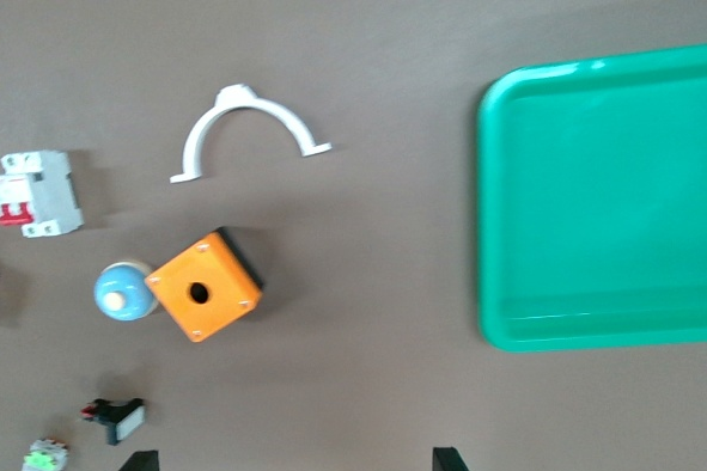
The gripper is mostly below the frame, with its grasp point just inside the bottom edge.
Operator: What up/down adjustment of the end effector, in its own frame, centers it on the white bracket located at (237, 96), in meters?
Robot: up by 0.204
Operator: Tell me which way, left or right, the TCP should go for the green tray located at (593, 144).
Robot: right
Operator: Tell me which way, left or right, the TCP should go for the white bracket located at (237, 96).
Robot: left
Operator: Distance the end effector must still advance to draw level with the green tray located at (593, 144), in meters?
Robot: 0.275
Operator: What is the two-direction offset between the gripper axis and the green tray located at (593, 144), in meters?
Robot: right by 0.258, then up by 0.162
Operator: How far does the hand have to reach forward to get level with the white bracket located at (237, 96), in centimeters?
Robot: 28.2
